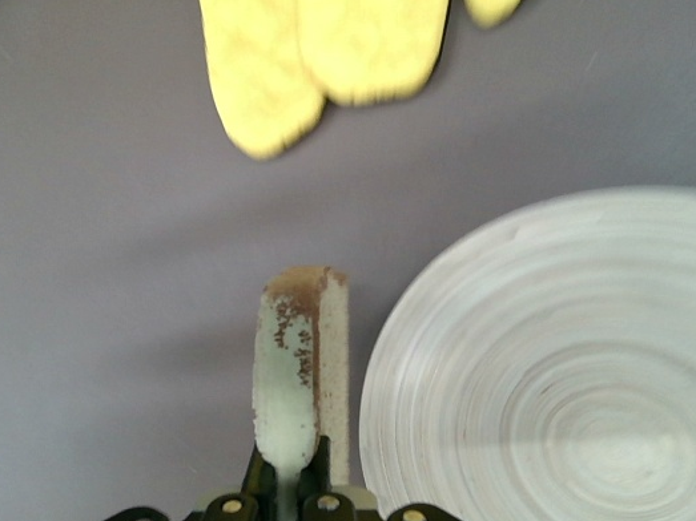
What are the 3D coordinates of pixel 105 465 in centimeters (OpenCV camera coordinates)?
(-24.2, 20.5, 49.5)

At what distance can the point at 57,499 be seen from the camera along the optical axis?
0.53 metres

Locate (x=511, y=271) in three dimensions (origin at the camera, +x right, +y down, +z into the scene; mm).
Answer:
(95, 7, 304)

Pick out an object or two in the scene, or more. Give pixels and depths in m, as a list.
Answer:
- plate [562,396]: 0.312 m
- toast [297,368]: 0.128 m

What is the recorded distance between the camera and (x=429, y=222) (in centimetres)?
35.3

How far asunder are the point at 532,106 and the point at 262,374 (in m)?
0.27

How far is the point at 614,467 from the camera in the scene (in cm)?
30.2

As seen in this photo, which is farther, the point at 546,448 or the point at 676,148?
the point at 546,448

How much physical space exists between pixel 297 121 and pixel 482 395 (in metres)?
0.23

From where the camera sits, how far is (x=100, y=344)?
49.1 cm

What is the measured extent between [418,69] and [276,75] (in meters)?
0.10

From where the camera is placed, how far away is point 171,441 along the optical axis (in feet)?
1.51

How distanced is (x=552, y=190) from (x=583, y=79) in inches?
2.62

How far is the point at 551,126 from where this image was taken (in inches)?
12.58

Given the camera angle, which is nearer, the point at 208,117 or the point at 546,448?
the point at 546,448

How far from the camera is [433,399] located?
33.2cm

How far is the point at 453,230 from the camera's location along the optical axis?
0.35 m

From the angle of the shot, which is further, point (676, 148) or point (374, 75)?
point (374, 75)
